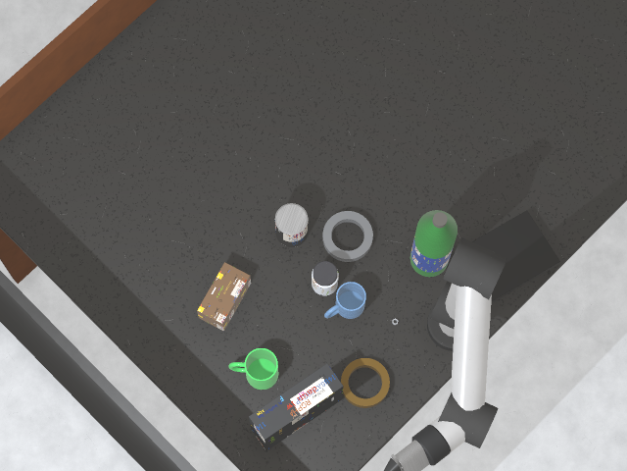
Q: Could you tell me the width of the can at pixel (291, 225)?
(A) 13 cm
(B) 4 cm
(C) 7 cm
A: C
